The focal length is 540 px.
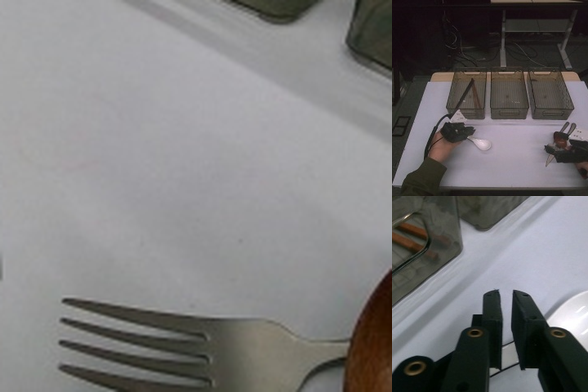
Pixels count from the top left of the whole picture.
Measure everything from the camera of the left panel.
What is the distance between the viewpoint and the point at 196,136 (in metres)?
0.19

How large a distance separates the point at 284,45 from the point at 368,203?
0.272ft

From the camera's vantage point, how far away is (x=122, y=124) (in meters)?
0.20

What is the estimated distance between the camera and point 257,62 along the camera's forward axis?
0.22 metres

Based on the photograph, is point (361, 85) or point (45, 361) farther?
point (361, 85)

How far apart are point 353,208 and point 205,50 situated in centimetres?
9.2

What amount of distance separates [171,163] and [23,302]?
66mm

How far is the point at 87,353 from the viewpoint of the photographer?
0.14 m

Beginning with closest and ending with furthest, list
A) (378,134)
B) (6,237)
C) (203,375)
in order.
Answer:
1. (203,375)
2. (6,237)
3. (378,134)

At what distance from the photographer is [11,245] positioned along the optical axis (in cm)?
16.2

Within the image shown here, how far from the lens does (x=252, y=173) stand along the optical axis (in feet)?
0.59

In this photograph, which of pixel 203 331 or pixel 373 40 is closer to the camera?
pixel 203 331

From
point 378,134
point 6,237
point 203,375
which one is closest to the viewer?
point 203,375

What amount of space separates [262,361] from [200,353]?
1.6 cm

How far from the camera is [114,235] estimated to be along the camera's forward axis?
0.17 m

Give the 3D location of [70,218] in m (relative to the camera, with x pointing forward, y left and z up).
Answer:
(0.169, 0.040, -0.007)

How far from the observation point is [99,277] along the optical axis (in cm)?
15.6

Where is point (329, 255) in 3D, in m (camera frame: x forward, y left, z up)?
(0.161, -0.038, -0.017)

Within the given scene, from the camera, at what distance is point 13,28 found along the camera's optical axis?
0.764ft

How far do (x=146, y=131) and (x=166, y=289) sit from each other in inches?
2.50

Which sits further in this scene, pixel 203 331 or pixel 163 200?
pixel 163 200

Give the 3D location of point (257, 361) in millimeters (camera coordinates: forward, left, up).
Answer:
(139, -15, -41)

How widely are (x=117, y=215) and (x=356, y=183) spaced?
0.254 ft
